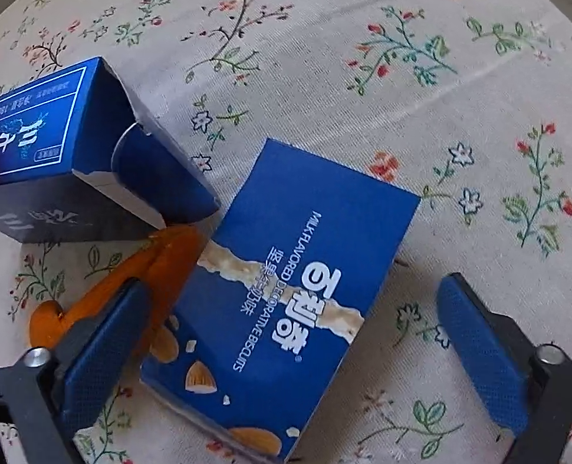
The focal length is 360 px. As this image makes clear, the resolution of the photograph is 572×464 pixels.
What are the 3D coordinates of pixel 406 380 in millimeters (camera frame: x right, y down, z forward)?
(39, 50, 108)

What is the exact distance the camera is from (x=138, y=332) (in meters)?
0.10

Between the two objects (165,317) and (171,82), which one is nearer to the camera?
(165,317)

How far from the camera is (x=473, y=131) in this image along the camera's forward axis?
0.12 m

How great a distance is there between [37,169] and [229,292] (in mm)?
69

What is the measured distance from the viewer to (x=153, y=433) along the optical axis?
120mm

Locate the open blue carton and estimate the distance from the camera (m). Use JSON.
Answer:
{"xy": [65, 151], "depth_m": 0.086}

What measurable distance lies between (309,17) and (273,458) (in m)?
0.17

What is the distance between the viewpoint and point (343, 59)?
0.14 metres

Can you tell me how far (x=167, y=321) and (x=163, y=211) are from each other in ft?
0.12

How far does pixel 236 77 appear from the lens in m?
0.14

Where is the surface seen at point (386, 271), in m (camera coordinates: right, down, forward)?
(0.028, 0.011, 0.099)

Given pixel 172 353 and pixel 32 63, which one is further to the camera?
pixel 32 63

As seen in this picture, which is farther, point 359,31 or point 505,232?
point 359,31

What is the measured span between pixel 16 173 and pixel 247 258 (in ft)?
0.26

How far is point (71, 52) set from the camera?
17.4 cm

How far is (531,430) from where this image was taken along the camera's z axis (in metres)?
0.05

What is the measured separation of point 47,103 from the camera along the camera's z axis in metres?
0.09

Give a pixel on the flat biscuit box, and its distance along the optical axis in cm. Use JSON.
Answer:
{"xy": [283, 298], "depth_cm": 10.4}
